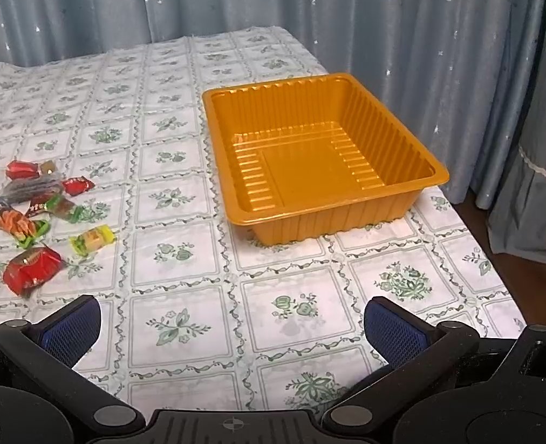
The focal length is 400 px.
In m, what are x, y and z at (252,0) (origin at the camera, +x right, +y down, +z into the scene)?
(-0.041, -0.547, 0.902)

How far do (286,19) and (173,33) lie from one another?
30.1 cm

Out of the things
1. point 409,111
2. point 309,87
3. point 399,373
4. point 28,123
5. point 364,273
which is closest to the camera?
point 399,373

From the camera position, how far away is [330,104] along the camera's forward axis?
1.838 ft

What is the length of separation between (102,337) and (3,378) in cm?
26.9

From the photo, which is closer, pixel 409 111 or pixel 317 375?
pixel 317 375

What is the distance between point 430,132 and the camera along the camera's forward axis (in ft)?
4.569

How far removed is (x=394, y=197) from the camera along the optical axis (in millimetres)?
374

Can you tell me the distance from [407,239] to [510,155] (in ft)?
4.018

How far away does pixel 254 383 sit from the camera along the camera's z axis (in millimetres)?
292

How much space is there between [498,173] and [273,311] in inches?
53.91

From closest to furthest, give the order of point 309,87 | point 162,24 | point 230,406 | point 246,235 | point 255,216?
point 230,406 < point 255,216 < point 246,235 < point 309,87 < point 162,24

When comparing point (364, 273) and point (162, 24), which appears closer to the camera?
point (364, 273)

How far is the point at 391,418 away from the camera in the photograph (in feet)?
0.198

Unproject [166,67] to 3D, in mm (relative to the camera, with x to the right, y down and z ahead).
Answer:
(-208, -309, 751)

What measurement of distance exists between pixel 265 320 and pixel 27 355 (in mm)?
276

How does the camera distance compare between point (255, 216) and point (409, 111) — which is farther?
point (409, 111)

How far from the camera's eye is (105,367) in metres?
0.296

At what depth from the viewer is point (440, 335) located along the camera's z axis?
91 millimetres

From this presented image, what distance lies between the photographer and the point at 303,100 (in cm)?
54.9

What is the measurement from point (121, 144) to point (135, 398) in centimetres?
38.1

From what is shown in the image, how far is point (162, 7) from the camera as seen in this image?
34.36 inches

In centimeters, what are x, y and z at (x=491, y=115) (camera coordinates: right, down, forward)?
(81.9, -37.9, 131.1)
